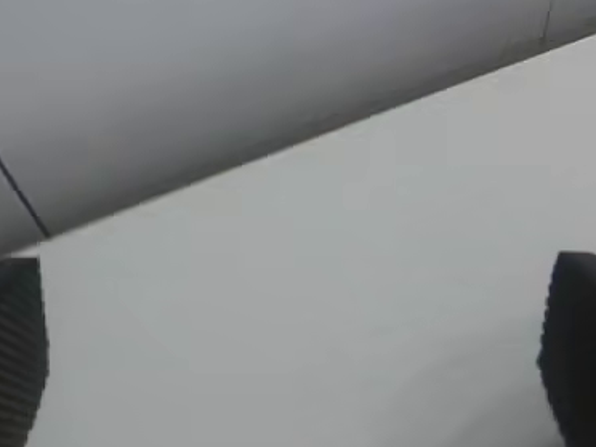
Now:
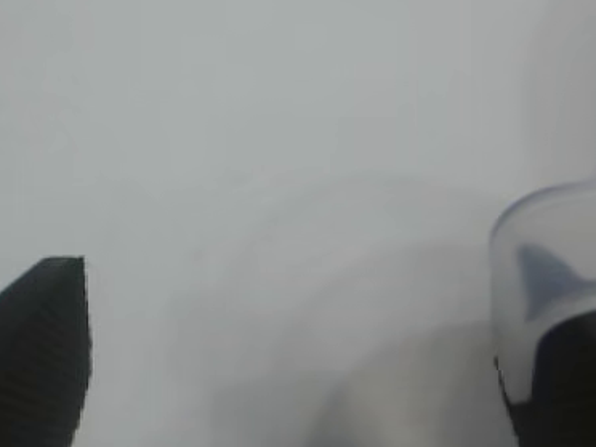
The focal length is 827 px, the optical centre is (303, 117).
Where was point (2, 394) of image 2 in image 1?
on the gripper
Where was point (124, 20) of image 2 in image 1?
[97, 385]
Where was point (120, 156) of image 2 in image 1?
out of view
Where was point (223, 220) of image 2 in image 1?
out of view
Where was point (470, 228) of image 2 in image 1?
out of view
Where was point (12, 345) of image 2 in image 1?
on the gripper
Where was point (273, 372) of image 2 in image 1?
out of view
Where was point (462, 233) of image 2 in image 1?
out of view
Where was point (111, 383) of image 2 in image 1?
out of view
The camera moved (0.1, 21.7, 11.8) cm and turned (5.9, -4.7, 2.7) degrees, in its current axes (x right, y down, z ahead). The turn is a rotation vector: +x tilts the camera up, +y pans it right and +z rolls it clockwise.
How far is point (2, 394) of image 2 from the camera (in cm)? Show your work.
Match in image 1: it moves with the camera, so can't triangulate
Depth by eye ~ 9.1 cm
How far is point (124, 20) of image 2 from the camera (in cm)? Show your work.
Match in image 1: (97, 385)
Lens distortion: small
Corrected for the turn = (97, 385) rotated by (-5.9, 4.7, -2.7) degrees = (176, 486)
Parallax in y = 486 - 20 = 466 px
Pixels from centre = 486 - 117 = 369 px
Depth = (focal length * move down - pixels from centre * move ahead) / parallax = (827 * 21.7 - 369 * 11.8) / 466 = (17945.9 - 4354.2) / 466 = 13591.7 / 466 = 29.2 cm
